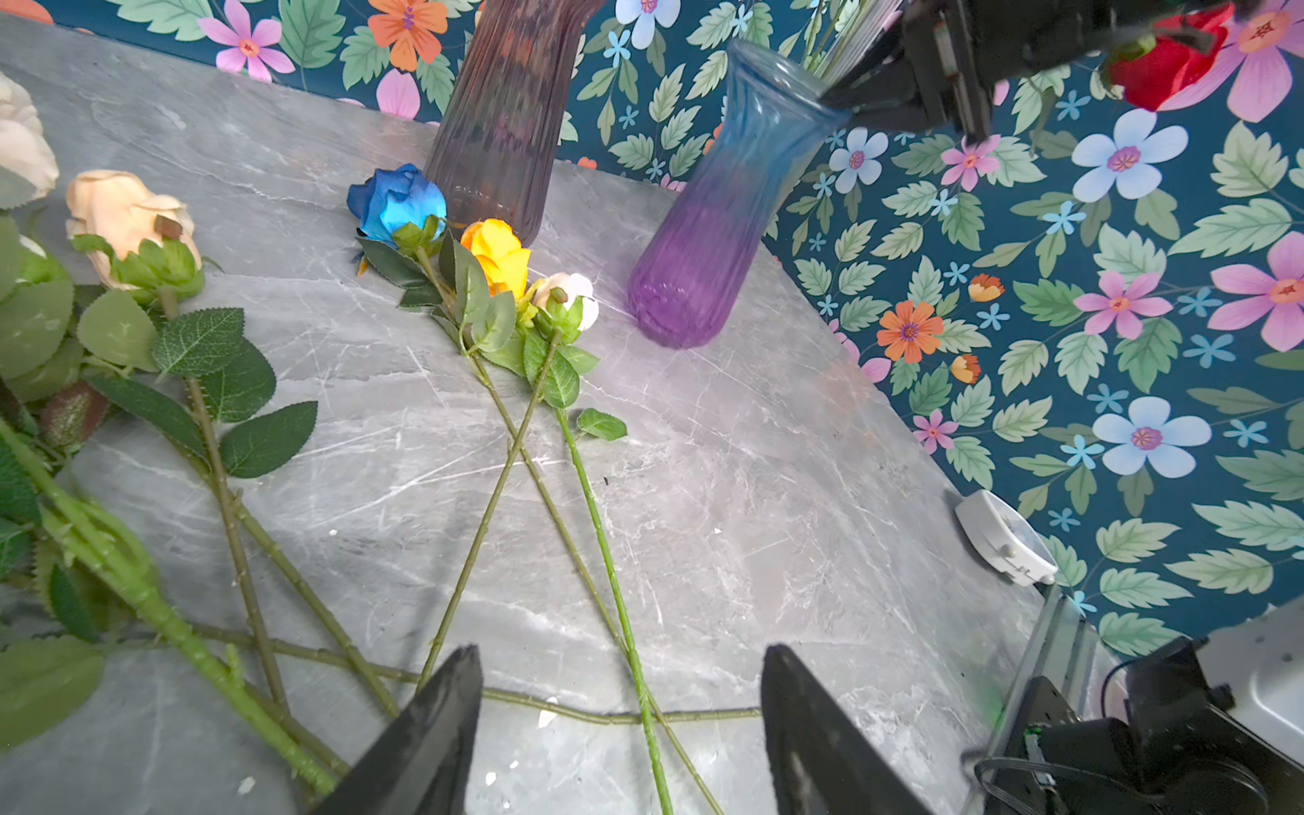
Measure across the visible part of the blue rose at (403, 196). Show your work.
Physical size ≈ 5.3 cm
Edges: (359, 220), (431, 182)
Size in the image = √((431 − 359)² + (220 − 182)²) = 81 px
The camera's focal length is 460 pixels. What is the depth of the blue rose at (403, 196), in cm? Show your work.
Distance = focal length × physical size / size in the image = 460 × 5.3 / 81 = 30.1 cm
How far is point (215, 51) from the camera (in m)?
0.390
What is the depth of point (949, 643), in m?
0.420
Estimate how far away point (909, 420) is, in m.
0.712
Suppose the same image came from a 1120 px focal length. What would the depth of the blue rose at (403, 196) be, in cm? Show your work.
Distance = focal length × physical size / size in the image = 1120 × 5.3 / 81 = 73.3 cm
